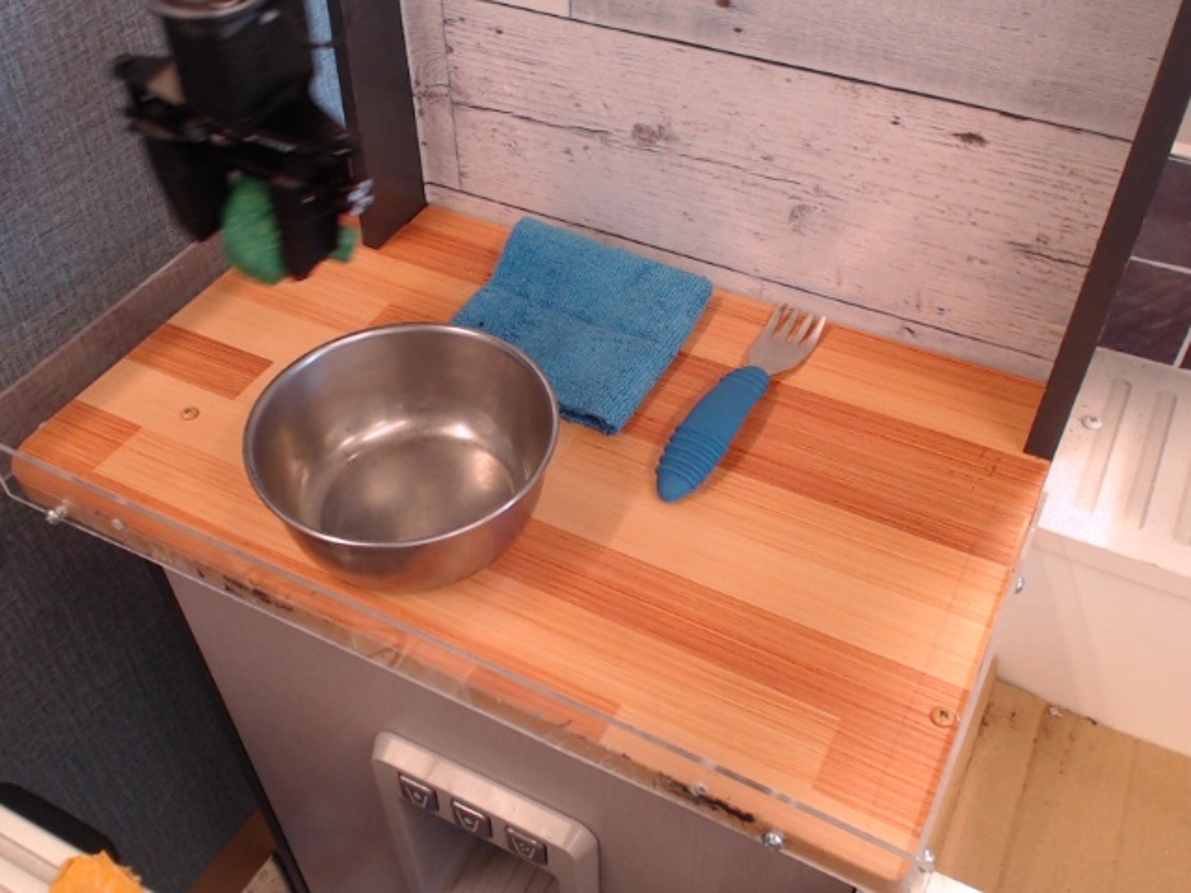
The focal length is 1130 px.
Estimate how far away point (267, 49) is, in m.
0.388
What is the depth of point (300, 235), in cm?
41.6
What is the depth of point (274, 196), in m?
0.406
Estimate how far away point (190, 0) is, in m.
0.360
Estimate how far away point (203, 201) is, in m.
0.445
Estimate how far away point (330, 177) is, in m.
0.407
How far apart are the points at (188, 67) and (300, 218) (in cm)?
6.1
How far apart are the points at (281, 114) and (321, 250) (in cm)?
6.0
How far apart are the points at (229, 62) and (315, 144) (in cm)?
3.7
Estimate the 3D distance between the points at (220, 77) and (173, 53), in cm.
1.9
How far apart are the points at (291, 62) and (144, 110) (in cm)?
6.7
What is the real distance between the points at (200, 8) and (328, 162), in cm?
6.9
